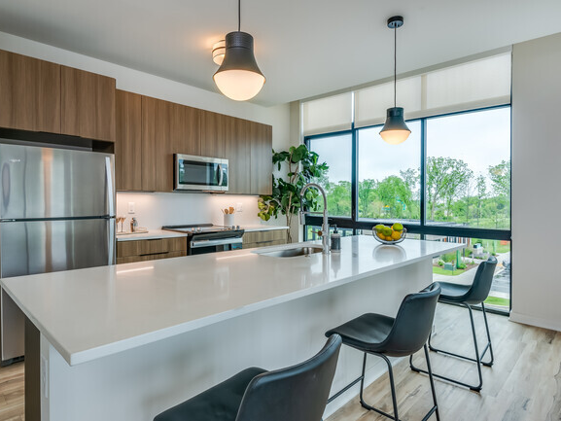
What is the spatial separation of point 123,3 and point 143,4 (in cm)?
14

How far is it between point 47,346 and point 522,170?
4150mm

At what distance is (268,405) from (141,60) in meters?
3.80

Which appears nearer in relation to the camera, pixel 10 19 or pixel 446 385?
pixel 446 385

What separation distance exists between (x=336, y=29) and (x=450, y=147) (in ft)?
7.09

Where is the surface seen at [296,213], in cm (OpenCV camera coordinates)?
(25, 5, 550)

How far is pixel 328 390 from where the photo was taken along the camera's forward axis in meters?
0.98

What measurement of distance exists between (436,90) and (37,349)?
4.57m

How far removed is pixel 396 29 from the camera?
294 centimetres

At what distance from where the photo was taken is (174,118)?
3.98 metres

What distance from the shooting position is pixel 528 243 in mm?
3564

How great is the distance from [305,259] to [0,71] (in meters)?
2.70

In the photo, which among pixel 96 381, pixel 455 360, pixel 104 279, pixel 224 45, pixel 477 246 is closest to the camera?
pixel 96 381

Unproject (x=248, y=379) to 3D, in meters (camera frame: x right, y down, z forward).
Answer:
(-0.12, 0.62, 1.26)

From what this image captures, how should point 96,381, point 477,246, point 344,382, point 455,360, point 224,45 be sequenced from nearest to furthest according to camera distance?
point 96,381 → point 344,382 → point 455,360 → point 224,45 → point 477,246

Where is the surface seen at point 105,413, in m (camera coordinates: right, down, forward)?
(-0.59, 0.68, 1.16)

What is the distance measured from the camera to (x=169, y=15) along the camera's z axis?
2.72 meters

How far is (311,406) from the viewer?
911mm

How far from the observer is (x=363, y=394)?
7.34ft

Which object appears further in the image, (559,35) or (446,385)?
(559,35)

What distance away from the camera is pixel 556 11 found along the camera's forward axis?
259 centimetres

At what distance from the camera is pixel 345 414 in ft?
6.63
